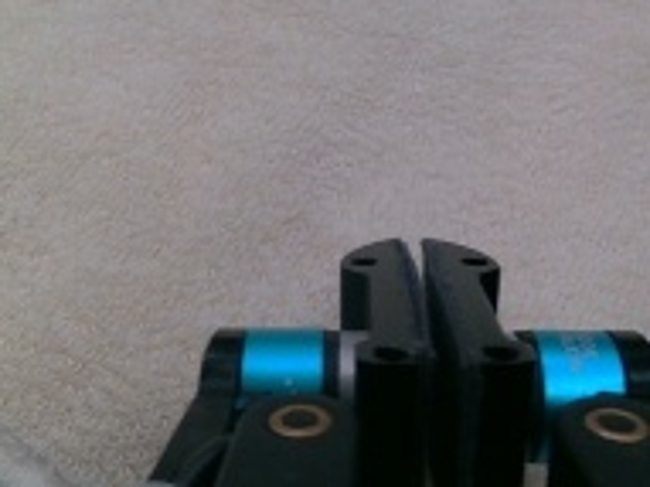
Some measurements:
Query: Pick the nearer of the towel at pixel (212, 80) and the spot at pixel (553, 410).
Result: Should be the spot at pixel (553, 410).
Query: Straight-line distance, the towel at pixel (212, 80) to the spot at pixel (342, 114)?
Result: The distance is about 2.8 centimetres.
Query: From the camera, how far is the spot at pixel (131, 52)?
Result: Close to 15.8 centimetres.
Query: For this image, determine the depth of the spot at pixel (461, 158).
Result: Its depth is about 14.8 centimetres.
